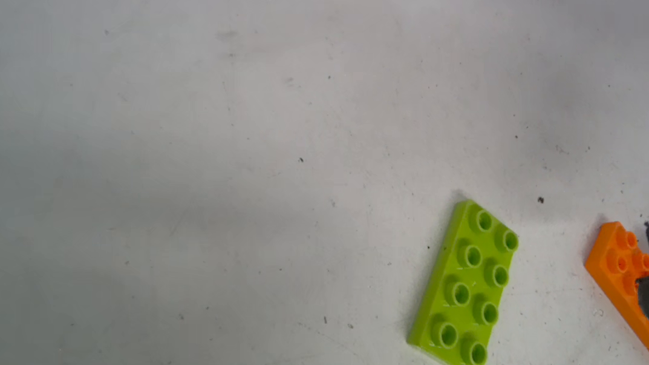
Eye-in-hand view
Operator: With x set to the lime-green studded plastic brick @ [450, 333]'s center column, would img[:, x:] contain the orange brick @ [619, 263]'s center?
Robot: Yes.
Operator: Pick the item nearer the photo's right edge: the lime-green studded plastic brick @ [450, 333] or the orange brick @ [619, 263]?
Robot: The orange brick.
